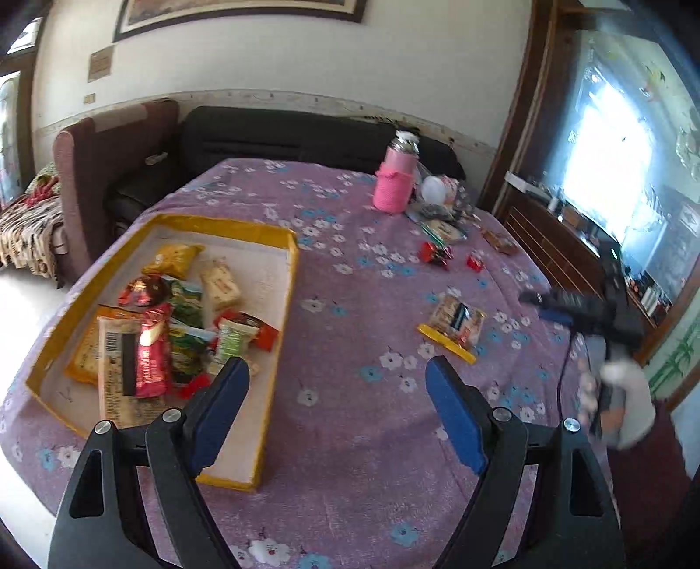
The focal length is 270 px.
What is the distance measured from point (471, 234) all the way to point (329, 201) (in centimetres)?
36.7

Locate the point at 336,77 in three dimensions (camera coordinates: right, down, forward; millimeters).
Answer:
(-1, -1378, 1381)

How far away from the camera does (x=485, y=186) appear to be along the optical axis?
5.277 ft

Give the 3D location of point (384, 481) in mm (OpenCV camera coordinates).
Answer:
(39, 159, 176)

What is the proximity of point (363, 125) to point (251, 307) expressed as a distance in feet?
5.208

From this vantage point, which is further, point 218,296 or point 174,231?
point 174,231

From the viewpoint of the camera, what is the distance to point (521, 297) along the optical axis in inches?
11.64

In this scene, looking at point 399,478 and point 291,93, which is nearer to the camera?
point 399,478

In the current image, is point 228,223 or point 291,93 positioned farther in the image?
point 291,93

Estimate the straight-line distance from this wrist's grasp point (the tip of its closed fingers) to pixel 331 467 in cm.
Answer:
12.0

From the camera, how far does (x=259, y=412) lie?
0.207 meters

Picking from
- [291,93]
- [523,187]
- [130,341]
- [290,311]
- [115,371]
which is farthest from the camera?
[291,93]

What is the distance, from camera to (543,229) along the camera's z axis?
3.369 feet

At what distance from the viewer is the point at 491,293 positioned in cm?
43.6

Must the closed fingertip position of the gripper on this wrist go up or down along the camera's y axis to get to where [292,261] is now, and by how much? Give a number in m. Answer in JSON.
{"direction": "up", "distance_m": 0.065}

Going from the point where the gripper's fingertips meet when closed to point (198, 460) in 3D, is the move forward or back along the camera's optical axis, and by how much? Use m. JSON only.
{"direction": "back", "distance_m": 0.071}

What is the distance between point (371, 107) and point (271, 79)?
0.708m

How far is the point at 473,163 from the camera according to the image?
1692 millimetres

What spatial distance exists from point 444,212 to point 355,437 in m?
0.569

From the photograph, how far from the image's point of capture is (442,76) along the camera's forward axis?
1.344m

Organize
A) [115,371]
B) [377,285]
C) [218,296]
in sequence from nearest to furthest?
[115,371] < [218,296] < [377,285]

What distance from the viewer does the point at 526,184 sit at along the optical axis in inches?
44.59

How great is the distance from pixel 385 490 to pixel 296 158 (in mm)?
1615

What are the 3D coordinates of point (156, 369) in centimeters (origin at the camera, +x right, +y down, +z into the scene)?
(-14.1, 6.4, 17.0)

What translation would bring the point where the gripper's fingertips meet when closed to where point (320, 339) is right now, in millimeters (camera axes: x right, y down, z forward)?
(-18, 23, 160)

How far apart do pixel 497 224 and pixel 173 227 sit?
2.819ft

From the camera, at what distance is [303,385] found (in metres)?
0.242
